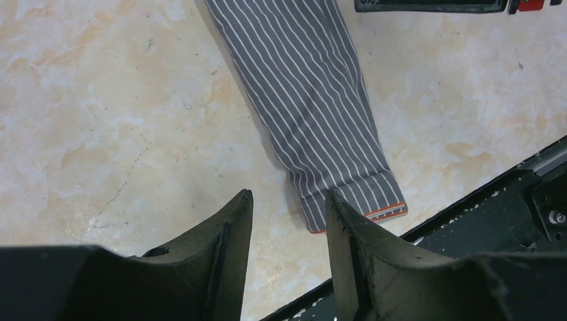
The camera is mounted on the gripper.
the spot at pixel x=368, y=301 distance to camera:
7.1 centimeters
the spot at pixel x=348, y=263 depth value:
9.3 centimeters
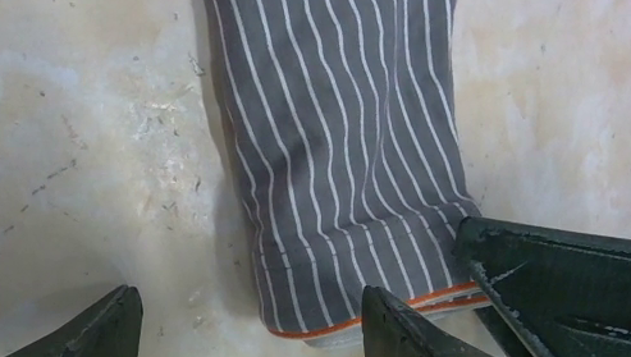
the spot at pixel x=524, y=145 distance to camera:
24.6 centimeters
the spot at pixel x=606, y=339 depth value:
15.3 centimeters
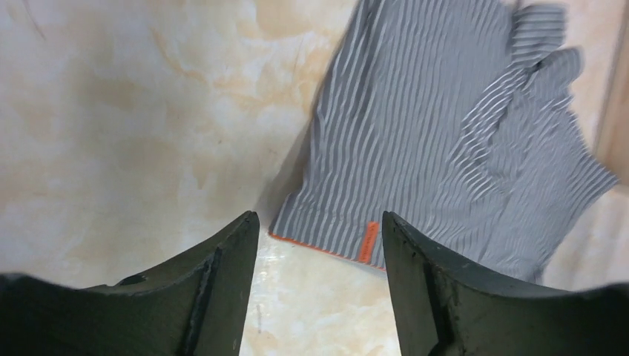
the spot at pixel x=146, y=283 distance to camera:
6.7 centimeters
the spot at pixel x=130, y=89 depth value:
15.7 centimeters
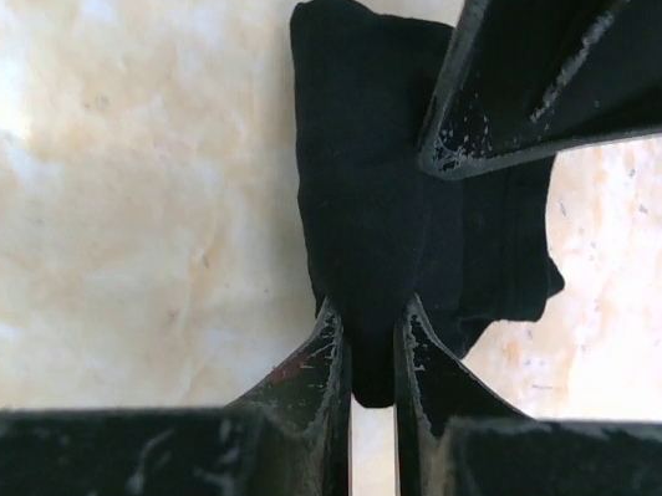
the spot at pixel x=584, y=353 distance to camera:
26.8 centimeters
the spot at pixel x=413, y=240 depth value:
13.6 centimeters
